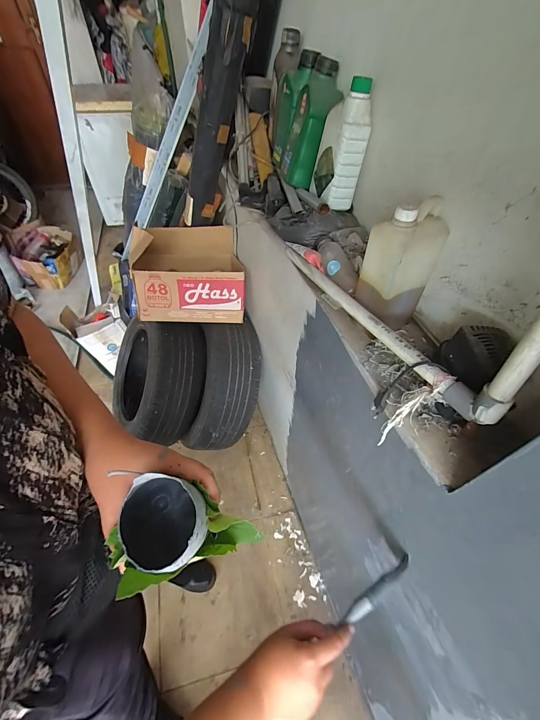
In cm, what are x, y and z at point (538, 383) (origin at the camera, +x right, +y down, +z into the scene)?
(33.2, 2.9, 38.7)

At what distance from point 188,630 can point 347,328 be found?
1108 mm

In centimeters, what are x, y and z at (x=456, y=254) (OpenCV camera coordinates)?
(27.6, -15.7, 46.4)

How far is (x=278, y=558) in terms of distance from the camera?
1146 millimetres

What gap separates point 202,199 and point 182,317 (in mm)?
400

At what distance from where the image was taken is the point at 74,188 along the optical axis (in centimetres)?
76.4

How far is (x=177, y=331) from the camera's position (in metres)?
1.09

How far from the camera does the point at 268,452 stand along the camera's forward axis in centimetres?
139.3

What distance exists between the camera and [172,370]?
1.09 metres

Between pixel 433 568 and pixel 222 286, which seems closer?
pixel 433 568

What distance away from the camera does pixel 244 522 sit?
307 mm

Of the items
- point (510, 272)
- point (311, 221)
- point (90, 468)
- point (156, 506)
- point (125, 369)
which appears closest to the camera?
point (90, 468)

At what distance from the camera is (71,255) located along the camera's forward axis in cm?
193.5

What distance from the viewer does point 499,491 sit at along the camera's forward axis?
0.995ft

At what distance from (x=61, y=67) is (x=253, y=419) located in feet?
4.15

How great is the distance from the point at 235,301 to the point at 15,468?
892mm

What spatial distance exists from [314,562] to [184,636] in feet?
1.58

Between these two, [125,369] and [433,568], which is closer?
[433,568]

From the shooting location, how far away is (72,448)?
29.0 centimetres

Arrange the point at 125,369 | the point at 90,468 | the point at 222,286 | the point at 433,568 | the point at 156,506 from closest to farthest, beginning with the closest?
the point at 90,468 → the point at 156,506 → the point at 433,568 → the point at 222,286 → the point at 125,369

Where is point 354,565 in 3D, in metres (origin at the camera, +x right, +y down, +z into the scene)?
(0.294, 0.711, 1.085)

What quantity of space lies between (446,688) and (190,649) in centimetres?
81.9

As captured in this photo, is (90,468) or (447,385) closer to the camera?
(90,468)
